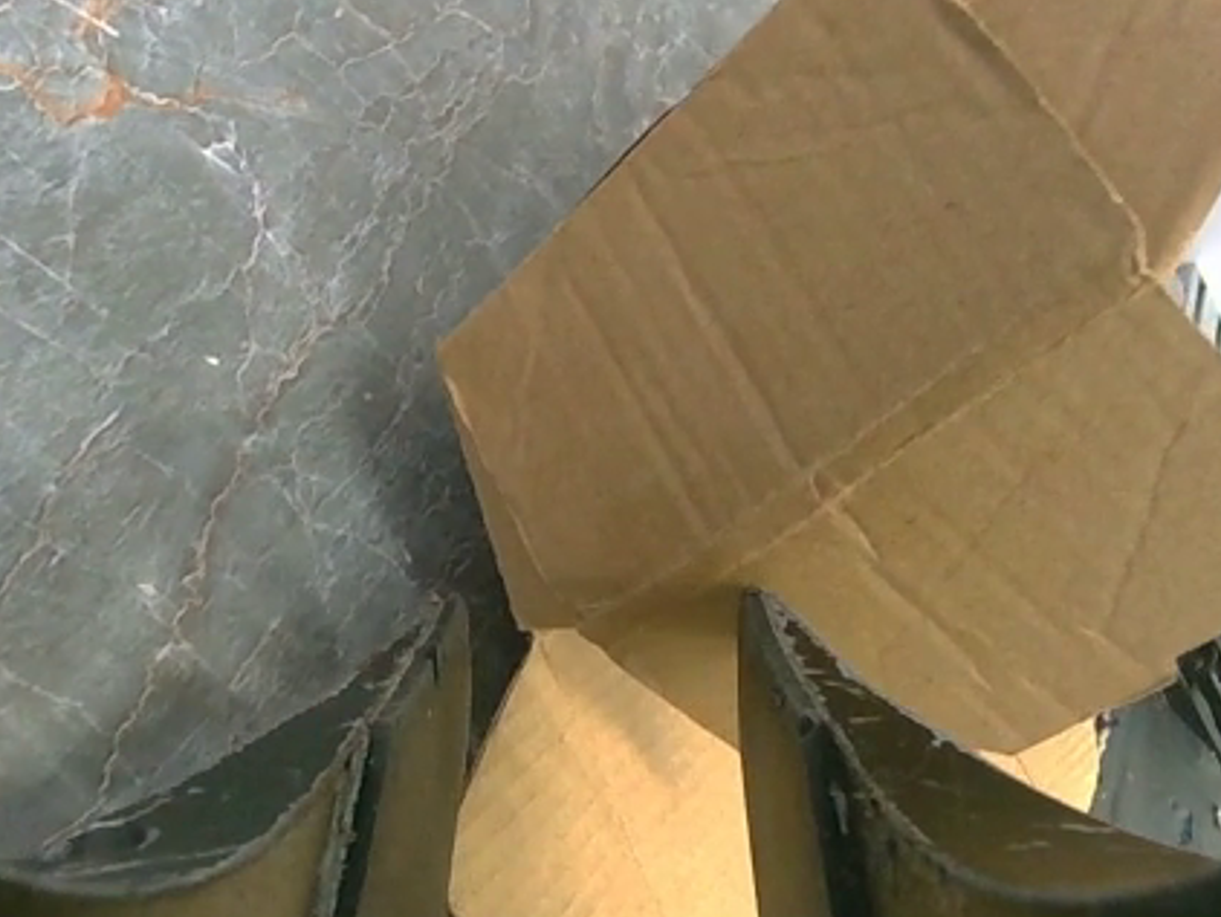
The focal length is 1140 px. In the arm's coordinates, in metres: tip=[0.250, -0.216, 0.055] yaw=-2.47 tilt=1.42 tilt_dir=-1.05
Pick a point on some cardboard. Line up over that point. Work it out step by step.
Cardboard: pixel (852, 357)
Where the gripper would land: (384, 707)
Gap right in the image ~ 0.002 m
Gap up in the image ~ 0.022 m
Image right, in the arm's axes = (cos(yaw), sin(yaw)) = (cos(-2.47), sin(-2.47)) = (-0.783, -0.622)
Image up, in the arm's axes = (-sin(yaw), cos(yaw)) = (0.622, -0.783)
Move = gap right * image right + gap up * image up = 0.002 * (-0.783, -0.622) + 0.022 * (0.622, -0.783) = (0.012, -0.018) m
Goal = tip + move = (0.250, -0.216) + (0.012, -0.018) = (0.262, -0.234) m
Distance to move = sqrt(0.012**2 + (-0.018)**2) = 0.022 m
Lined up already (within 0.02 m)? 0.022 >= 0.02, so no
